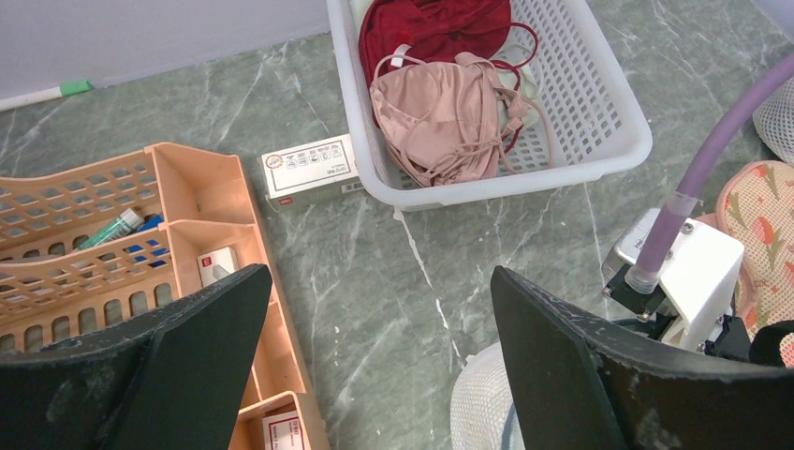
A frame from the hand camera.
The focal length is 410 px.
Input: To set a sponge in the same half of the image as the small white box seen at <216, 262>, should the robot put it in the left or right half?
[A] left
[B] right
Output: A
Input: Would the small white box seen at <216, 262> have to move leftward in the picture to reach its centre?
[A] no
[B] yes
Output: A
